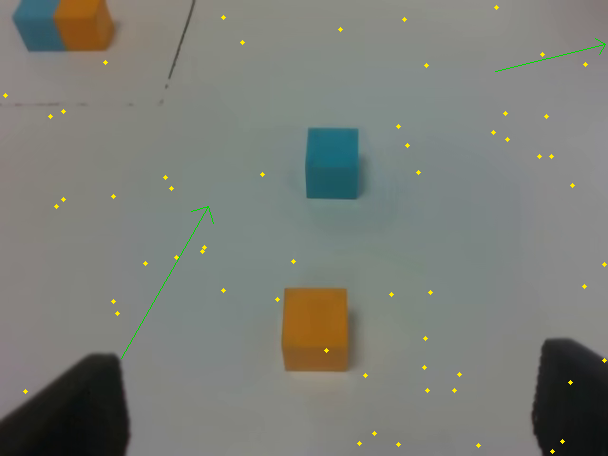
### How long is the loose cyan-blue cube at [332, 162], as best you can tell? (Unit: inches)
around 1.9 inches

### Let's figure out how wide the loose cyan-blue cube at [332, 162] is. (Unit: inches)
around 1.4 inches

